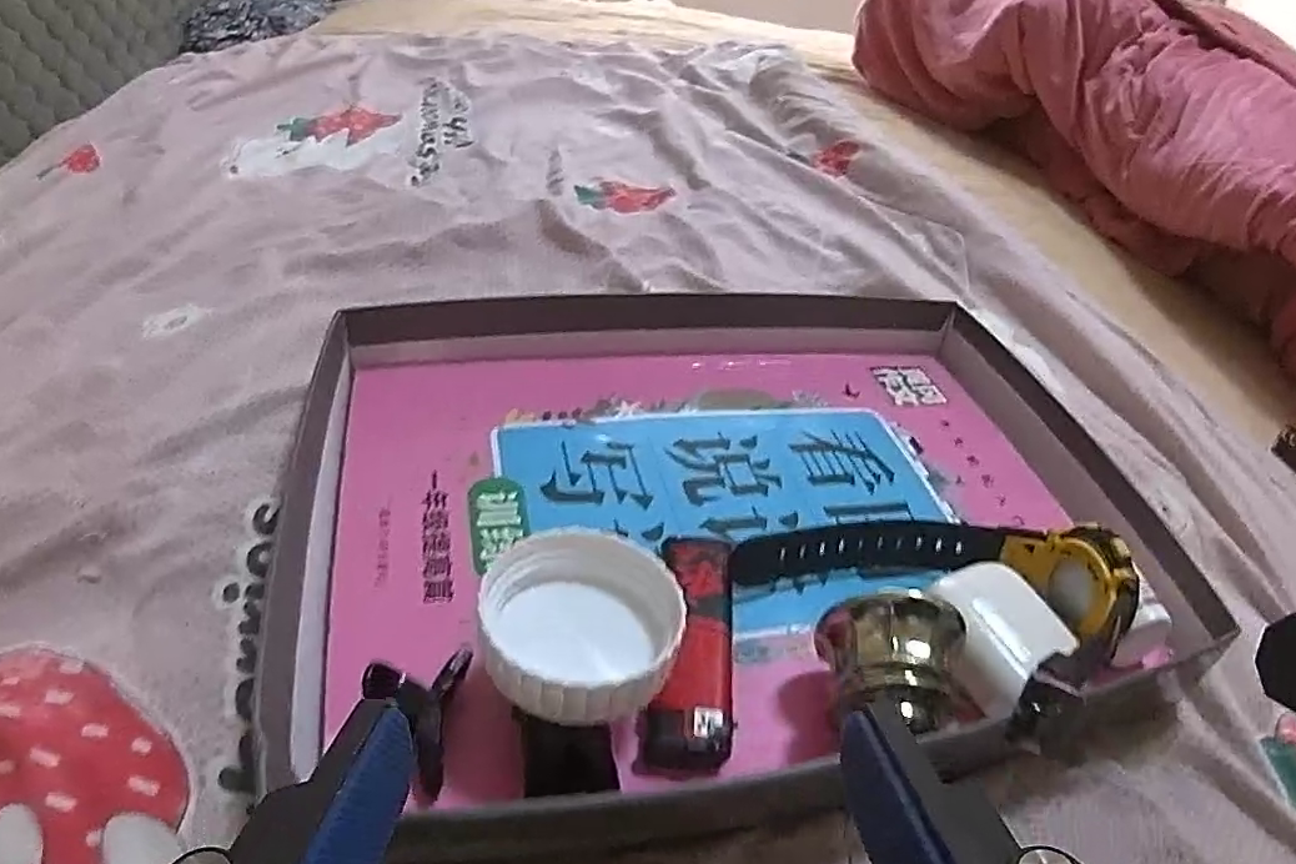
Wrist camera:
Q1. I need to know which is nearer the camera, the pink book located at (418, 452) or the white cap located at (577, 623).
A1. the white cap

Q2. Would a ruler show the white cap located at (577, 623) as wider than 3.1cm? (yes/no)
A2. yes

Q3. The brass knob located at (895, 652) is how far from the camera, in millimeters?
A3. I'd estimate 186mm.

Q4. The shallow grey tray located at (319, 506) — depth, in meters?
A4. Close to 0.240m.

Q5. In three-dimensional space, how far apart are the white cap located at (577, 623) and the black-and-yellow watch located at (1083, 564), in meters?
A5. I'd say 0.163m.

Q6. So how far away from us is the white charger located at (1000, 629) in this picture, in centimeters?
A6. The camera is 21.3cm from the white charger located at (1000, 629).

